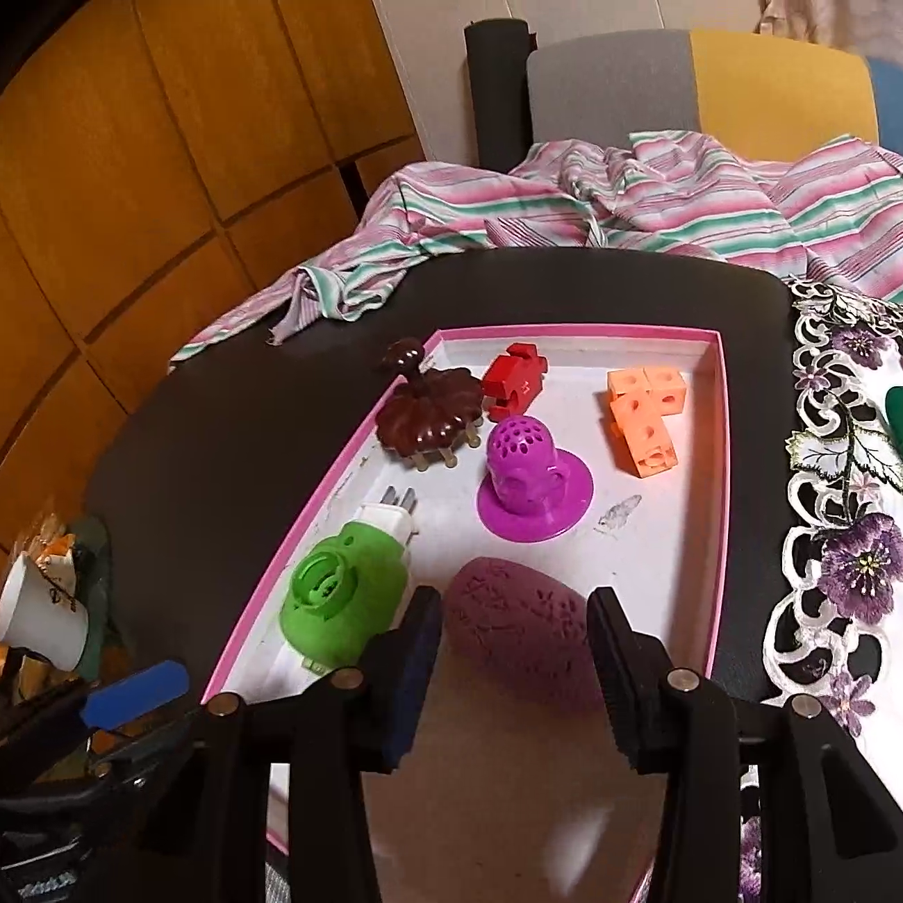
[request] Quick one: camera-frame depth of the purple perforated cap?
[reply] approximately 182 mm
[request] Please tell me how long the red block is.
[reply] approximately 48 mm
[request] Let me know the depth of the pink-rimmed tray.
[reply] approximately 248 mm
